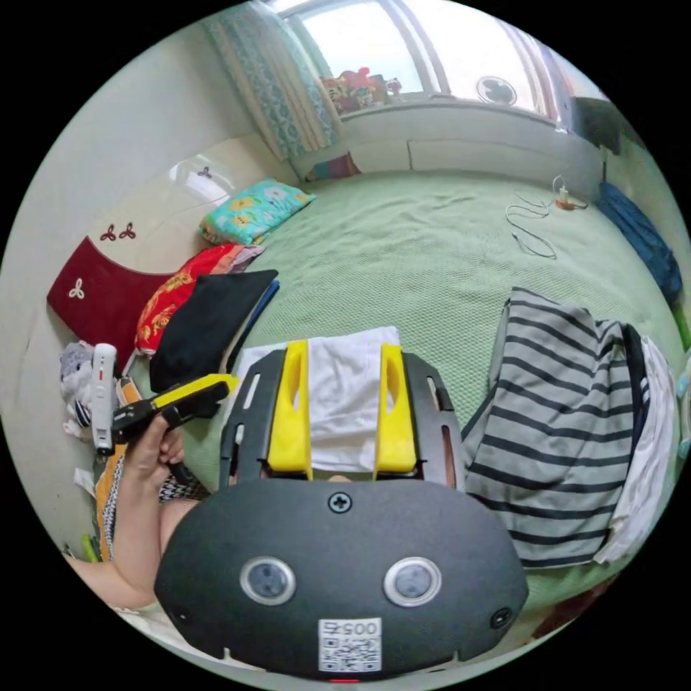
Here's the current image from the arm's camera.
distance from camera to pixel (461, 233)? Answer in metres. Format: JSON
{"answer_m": 0.403}
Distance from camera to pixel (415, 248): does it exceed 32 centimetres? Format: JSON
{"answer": true}
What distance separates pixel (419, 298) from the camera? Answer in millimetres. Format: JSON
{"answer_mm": 320}
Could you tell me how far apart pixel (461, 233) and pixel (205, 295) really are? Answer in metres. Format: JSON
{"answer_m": 0.643}
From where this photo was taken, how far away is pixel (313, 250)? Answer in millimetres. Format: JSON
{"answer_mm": 524}
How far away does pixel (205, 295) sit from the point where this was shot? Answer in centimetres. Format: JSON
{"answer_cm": 40.2}
